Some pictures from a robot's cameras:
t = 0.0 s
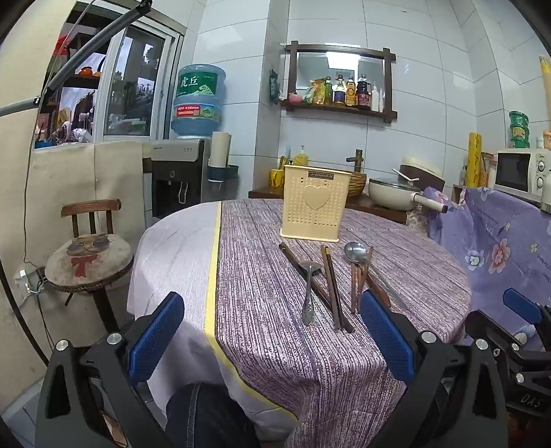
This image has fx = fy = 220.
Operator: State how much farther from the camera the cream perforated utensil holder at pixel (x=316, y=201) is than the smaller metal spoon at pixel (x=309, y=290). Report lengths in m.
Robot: 0.175 meters
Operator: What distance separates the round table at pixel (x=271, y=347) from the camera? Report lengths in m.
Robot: 0.182 meters
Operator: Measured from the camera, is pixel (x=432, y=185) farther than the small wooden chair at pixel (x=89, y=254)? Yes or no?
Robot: yes
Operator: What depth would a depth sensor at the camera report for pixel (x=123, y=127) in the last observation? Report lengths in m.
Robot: 0.832 meters
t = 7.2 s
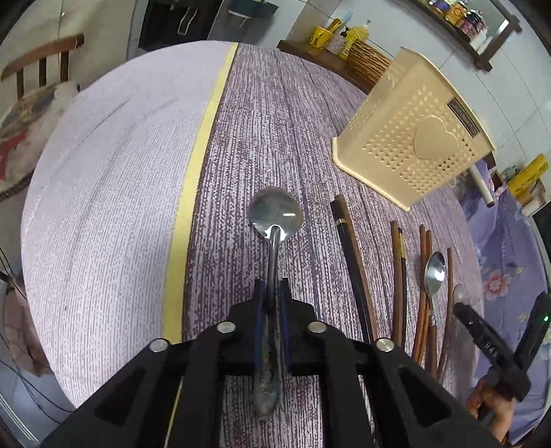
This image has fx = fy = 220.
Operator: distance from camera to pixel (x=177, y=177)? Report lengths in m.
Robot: 0.141 meters
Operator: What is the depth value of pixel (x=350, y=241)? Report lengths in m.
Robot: 0.174 meters
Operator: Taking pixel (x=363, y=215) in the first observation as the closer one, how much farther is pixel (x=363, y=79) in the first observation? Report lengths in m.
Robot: 0.310 meters
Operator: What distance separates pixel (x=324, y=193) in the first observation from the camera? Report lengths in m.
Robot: 0.444 meters
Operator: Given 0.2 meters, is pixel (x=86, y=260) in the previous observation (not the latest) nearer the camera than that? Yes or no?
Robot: no
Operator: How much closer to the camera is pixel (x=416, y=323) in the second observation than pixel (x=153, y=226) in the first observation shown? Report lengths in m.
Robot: 0.285 meters
